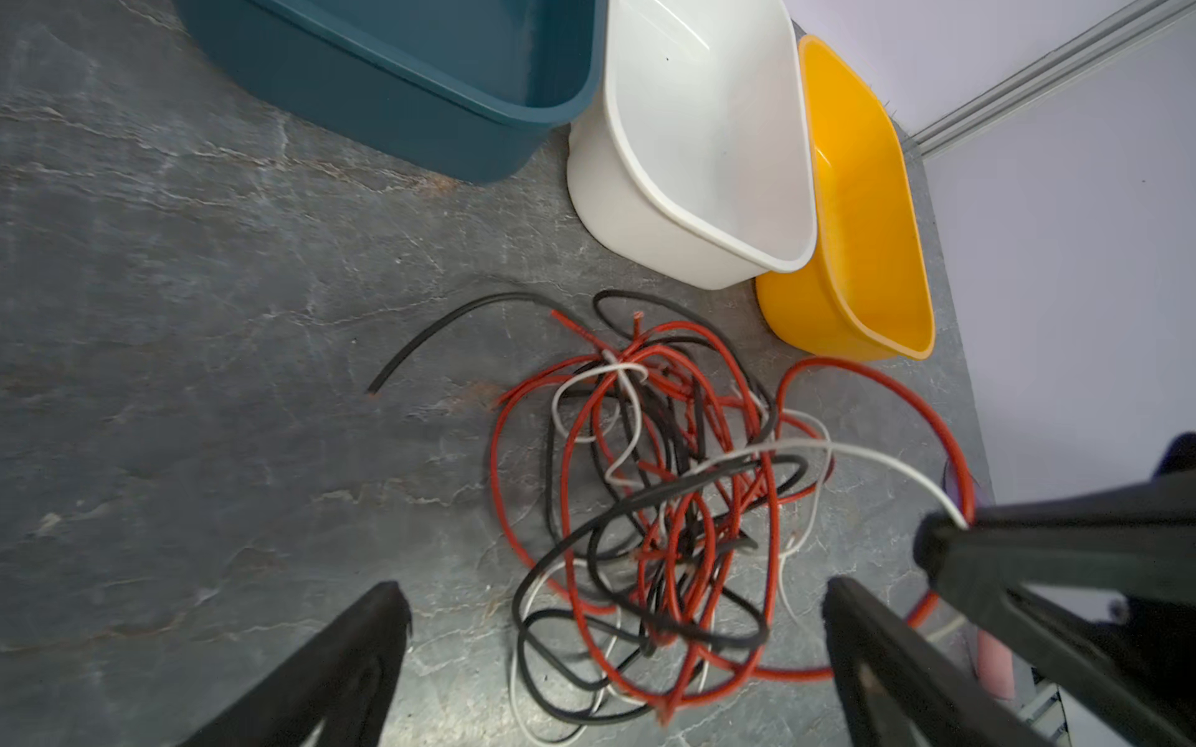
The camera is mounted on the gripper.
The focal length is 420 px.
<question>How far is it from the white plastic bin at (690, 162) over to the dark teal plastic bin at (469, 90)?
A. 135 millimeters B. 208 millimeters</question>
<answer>B</answer>
